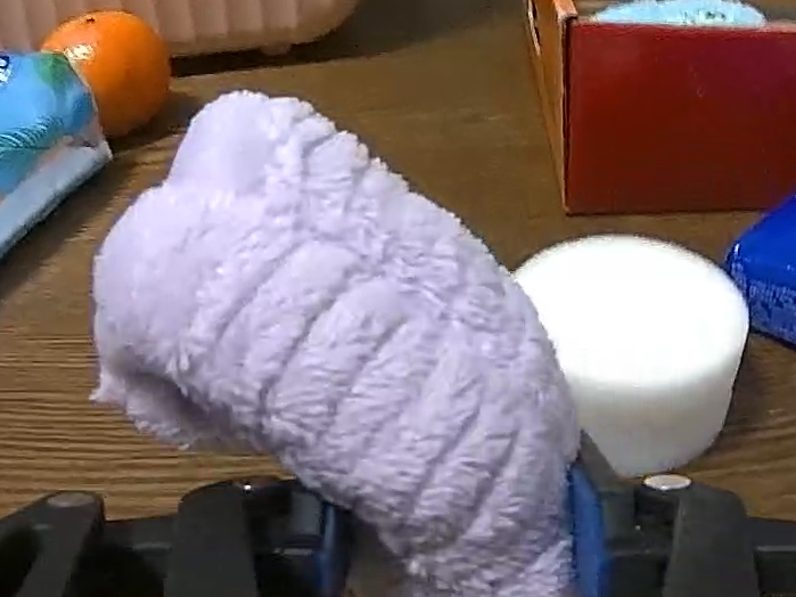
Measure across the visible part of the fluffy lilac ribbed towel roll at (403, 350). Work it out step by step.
True size ≈ 4.1 cm
Edge pixels: (298, 479), (487, 249)
Size in the image = √((487 - 298)² + (479 - 249)²) = 298 px
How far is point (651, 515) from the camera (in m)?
0.107
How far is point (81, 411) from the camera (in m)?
0.214
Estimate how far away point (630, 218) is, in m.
0.289
